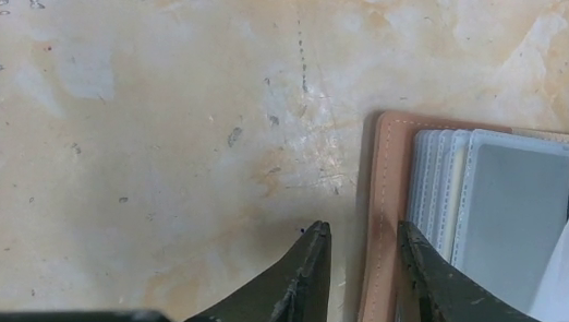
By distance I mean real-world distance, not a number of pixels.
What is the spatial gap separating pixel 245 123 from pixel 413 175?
56 millimetres

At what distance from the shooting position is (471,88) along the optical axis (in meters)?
0.163

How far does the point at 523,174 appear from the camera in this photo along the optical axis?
151mm

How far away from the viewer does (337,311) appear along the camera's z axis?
0.156 metres

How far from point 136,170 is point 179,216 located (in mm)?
17

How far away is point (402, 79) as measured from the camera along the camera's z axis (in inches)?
6.14

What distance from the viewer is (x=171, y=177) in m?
0.140

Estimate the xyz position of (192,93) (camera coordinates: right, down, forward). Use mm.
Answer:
(-25, -19, 140)

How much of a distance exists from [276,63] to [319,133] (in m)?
0.025

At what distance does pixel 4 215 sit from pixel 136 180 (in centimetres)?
3.2

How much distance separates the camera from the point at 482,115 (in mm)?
165

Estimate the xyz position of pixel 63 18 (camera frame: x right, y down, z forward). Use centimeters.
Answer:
(-5.5, -3.6, 13.1)

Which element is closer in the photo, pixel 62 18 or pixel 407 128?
pixel 62 18

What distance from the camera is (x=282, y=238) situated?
15.0 centimetres

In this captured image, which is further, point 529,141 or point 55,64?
point 529,141

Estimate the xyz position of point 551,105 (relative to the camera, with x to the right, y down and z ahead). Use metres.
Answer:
(0.105, -0.022, 0.173)

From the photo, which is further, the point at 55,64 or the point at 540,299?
the point at 540,299

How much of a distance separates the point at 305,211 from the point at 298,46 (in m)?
0.051

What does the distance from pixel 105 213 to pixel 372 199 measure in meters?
0.079

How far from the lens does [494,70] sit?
0.542 feet

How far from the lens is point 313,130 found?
5.89 inches
